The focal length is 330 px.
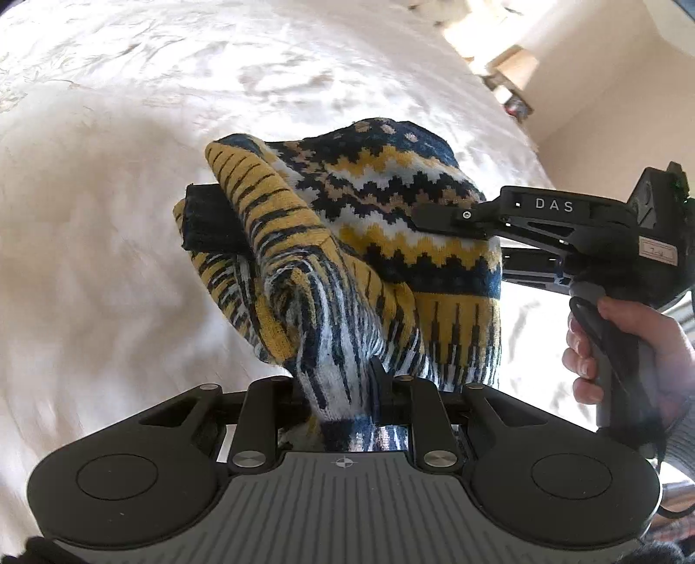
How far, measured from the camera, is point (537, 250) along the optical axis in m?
0.229

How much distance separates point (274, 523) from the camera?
0.044 m

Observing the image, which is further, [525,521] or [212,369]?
[212,369]

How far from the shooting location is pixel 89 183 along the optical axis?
17.1 cm

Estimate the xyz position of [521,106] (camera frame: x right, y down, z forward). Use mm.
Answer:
(1059, -1088, 1486)

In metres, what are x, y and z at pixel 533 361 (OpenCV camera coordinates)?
(0.256, 0.098, 0.373)

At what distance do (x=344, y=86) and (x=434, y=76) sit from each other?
454 mm

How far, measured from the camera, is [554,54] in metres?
1.237

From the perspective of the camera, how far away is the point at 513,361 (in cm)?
34.7

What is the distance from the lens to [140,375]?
0.155 meters

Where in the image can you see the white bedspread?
(109, 217)

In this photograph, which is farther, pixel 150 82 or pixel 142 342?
pixel 150 82

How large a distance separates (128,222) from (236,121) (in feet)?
0.499

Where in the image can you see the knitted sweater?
[391,243]

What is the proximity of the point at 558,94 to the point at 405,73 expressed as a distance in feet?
5.678

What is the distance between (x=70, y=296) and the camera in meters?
0.144

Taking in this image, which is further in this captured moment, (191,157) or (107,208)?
(191,157)

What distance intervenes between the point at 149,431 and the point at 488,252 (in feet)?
0.614

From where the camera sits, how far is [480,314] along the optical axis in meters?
0.173
